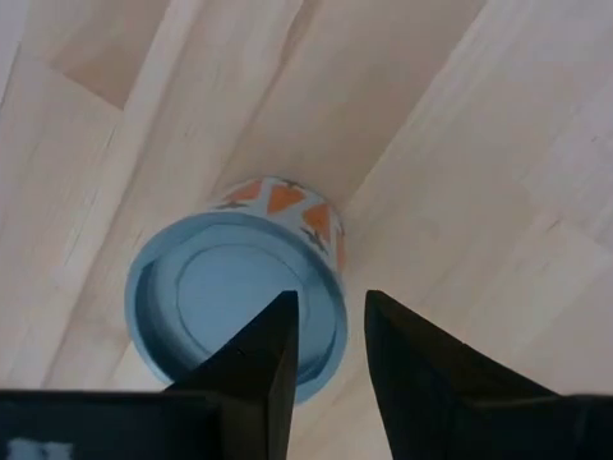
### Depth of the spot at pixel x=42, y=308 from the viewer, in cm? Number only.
18.7

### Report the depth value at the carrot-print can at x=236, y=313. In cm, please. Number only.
12.1

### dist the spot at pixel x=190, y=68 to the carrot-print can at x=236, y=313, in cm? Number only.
9.2

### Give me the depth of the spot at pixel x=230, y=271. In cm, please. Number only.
11.7

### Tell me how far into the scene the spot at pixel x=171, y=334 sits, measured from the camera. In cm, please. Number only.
12.5

